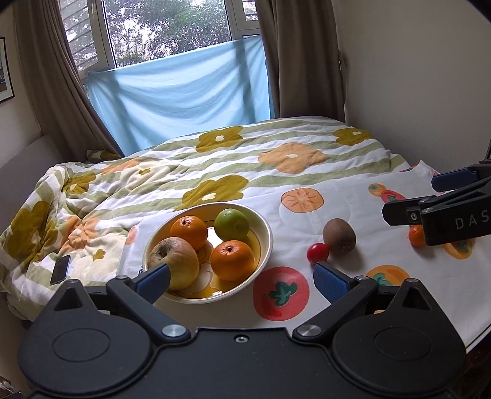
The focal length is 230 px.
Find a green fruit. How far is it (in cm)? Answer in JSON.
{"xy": [232, 225], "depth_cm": 33.7}
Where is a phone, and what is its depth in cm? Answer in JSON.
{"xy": [60, 269], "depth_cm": 62.3}
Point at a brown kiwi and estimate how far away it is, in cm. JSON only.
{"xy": [339, 235], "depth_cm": 30.6}
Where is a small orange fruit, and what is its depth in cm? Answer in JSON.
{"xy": [416, 235], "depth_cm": 28.4}
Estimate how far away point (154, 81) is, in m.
1.321
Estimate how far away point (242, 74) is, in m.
1.406
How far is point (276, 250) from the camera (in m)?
0.346
